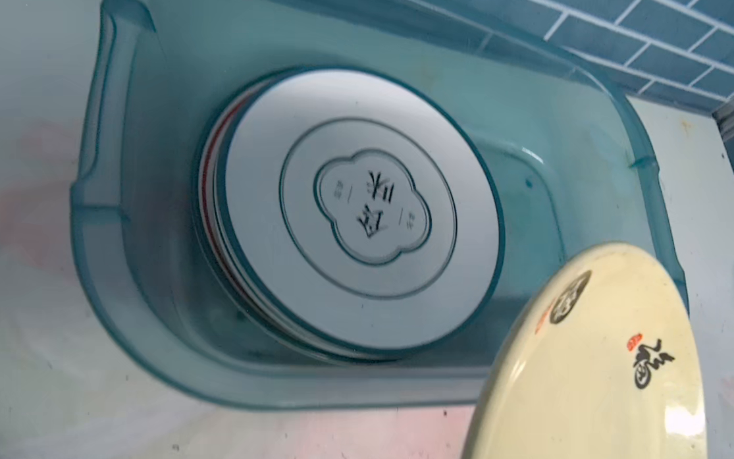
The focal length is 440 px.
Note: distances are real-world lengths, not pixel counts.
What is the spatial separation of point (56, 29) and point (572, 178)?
0.399m

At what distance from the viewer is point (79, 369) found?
24.8cm

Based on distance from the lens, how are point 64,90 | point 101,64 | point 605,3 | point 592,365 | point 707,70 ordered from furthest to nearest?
point 707,70, point 605,3, point 64,90, point 101,64, point 592,365

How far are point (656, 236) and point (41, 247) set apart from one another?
1.301 ft

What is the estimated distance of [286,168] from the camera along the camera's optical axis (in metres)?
0.283

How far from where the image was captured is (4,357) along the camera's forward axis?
0.243 metres

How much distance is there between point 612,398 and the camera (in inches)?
5.21

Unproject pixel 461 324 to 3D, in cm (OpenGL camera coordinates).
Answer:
(5.9, -5.6, -26.7)

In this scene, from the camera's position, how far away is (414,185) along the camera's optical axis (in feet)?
1.019

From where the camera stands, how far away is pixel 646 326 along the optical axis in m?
0.138

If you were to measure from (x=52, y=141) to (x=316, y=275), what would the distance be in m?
0.162

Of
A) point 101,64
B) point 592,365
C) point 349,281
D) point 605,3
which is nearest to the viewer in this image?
point 592,365

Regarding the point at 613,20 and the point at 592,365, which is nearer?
the point at 592,365

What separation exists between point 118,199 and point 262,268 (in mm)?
68

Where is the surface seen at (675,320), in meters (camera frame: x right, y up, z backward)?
(0.114, -0.031, -0.143)

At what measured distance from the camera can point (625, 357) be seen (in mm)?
135

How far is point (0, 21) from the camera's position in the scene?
0.310 m

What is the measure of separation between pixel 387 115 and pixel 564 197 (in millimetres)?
199

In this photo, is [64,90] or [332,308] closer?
[332,308]

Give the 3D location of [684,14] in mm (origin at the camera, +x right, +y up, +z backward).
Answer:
(338, 215, -444)

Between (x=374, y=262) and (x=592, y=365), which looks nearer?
(x=592, y=365)

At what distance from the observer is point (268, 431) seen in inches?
10.15

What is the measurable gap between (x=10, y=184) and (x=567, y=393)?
295mm
